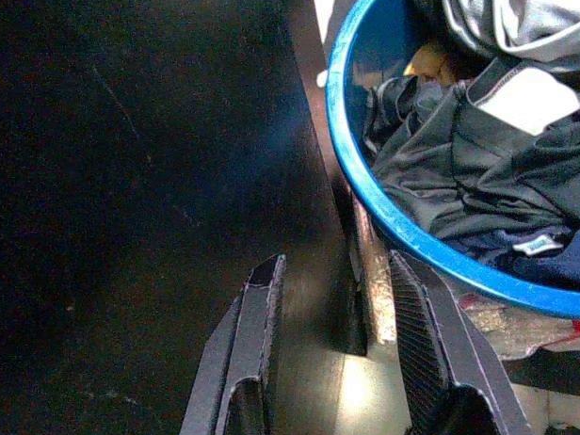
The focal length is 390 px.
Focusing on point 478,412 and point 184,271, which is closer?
point 478,412

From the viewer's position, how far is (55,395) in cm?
8.9

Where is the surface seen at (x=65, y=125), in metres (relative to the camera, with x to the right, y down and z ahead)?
(-0.053, -0.022, 0.090)

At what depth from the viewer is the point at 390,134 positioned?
357 mm

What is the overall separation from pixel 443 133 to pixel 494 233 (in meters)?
0.084

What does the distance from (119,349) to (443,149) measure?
0.267 meters

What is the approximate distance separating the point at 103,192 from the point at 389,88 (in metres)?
0.285

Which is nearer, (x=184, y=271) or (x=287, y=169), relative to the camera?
(x=184, y=271)

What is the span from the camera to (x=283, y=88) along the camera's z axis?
238 mm

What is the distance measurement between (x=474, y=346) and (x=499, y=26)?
273 millimetres

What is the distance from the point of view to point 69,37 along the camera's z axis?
0.089 meters

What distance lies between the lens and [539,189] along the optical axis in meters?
0.248

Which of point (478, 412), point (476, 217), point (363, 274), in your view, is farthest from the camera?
point (363, 274)

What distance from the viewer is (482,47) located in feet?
0.960

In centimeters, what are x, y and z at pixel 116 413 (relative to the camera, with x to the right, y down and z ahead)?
(-4.9, 5.5, 10.7)

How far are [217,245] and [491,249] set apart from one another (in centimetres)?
20.7

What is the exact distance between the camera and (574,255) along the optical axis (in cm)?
22.4

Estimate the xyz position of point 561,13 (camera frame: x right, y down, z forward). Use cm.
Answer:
(17.6, -13.2, 24.9)

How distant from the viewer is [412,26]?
348mm

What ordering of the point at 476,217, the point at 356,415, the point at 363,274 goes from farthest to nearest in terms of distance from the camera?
the point at 356,415, the point at 363,274, the point at 476,217

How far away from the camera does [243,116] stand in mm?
182
